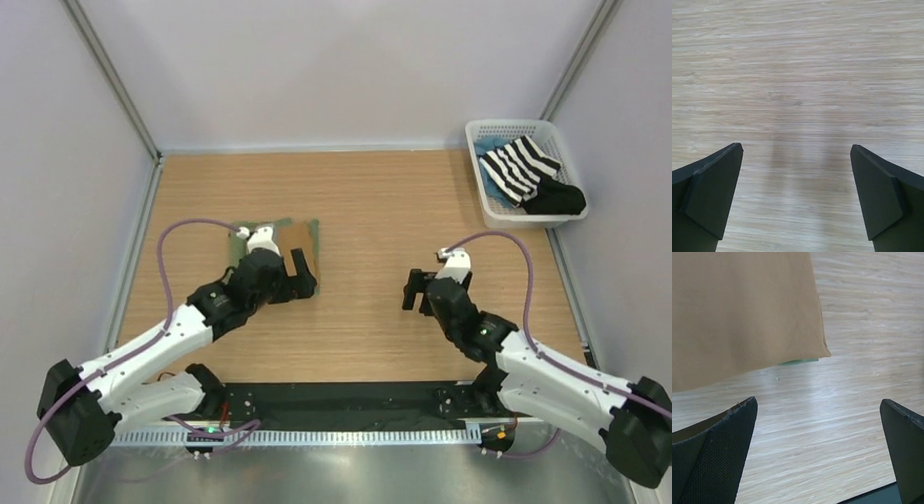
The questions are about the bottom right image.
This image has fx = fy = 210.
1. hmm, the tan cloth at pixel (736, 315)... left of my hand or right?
Should be left.
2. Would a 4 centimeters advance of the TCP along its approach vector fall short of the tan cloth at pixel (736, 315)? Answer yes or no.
Yes.
